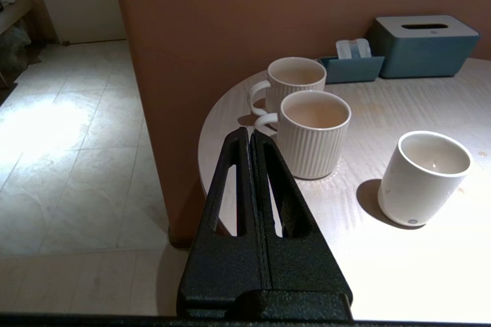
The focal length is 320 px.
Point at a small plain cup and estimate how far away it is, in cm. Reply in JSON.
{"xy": [425, 177], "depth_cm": 33.2}
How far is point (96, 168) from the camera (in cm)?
144.6
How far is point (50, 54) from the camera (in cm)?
226.0
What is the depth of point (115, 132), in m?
1.630
